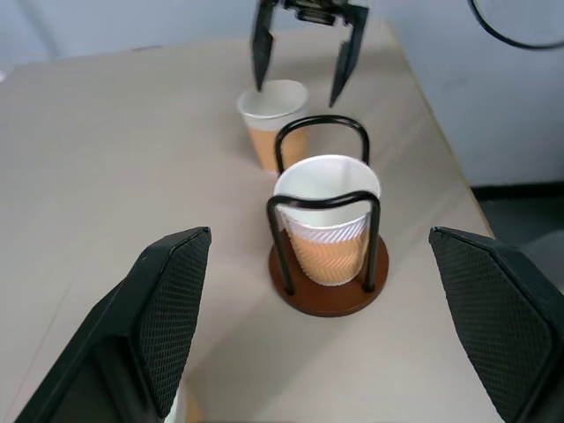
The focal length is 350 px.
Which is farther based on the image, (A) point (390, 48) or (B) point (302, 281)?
(A) point (390, 48)

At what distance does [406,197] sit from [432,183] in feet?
0.11

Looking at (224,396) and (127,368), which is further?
(224,396)

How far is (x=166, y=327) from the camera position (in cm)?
7.1

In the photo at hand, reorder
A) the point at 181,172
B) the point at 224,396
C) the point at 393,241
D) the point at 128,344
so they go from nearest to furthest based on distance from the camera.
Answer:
1. the point at 128,344
2. the point at 224,396
3. the point at 393,241
4. the point at 181,172

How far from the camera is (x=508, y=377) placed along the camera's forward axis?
69mm

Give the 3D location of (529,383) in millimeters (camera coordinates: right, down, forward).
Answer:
(46, 32, 63)

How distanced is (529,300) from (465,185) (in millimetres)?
317

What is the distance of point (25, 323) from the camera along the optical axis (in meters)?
0.32

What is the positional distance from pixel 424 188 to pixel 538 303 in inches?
12.08

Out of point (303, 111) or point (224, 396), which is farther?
point (303, 111)

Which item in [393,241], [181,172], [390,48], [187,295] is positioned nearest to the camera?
[187,295]

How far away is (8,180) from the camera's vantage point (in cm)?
46.2

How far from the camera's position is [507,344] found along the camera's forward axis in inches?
2.72

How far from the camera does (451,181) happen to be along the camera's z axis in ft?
1.15

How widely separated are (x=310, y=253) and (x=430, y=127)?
25.5 centimetres

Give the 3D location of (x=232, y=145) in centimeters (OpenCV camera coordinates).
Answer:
(-6.2, -8.3, 43.2)

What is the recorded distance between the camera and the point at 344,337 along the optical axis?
0.27 metres

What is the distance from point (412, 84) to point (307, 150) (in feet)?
0.64

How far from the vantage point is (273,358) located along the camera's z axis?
10.41 inches

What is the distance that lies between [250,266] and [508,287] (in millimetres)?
263

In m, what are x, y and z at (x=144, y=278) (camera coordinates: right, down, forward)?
(-0.027, 0.013, 0.068)

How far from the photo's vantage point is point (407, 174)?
365 millimetres
